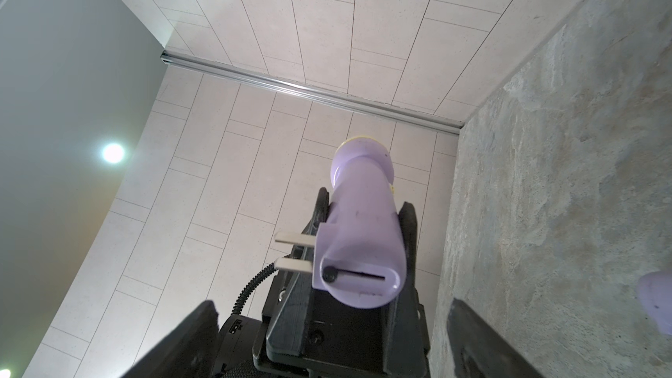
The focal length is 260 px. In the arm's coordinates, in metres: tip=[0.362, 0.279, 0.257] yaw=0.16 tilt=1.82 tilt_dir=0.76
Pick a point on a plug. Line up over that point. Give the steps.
Plug: pixel (297, 266)
Where the gripper would land: right of the picture
Error right in the picture ≈ 0.013 m (measured parallel to the ground, though from here the point appears left of the landing spot)
Error up in the picture ≈ 0.025 m
Picture right, in the arm's axes = (cos(yaw), sin(yaw)) = (cos(0.16), sin(0.16)) = (0.987, 0.159)
Picture up, in the arm's axes = (-sin(yaw), cos(yaw)) = (-0.159, 0.987)
Move = error right * picture right + error up * picture up = 0.013 * (0.987, 0.159) + 0.025 * (-0.159, 0.987) = (0.009, 0.027) m
Target = tip + move = (0.362, 0.279) + (0.009, 0.027) = (0.371, 0.306) m
Length of the move = sqrt(0.009^2 + 0.027^2) = 0.028 m
Lined up before moving (within 0.02 m)? 0.028 >= 0.02, so no
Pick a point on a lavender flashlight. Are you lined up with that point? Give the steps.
Lavender flashlight: pixel (365, 220)
Where the gripper would land: right of the picture
Error right in the picture ≈ 0.036 m (measured parallel to the ground, though from here the point appears left of the landing spot)
Error up in the picture ≈ 0.006 m
Picture right, in the arm's axes = (cos(yaw), sin(yaw)) = (cos(0.16), sin(0.16)) = (0.987, 0.159)
Picture up, in the arm's axes = (-sin(yaw), cos(yaw)) = (-0.159, 0.987)
Move = error right * picture right + error up * picture up = 0.036 * (0.987, 0.159) + 0.006 * (-0.159, 0.987) = (0.035, 0.012) m
Target = tip + move = (0.362, 0.279) + (0.035, 0.012) = (0.397, 0.291) m
Length of the move = sqrt(0.035^2 + 0.012^2) = 0.037 m
Lined up (within 0.02 m)? 0.037 >= 0.02, so no
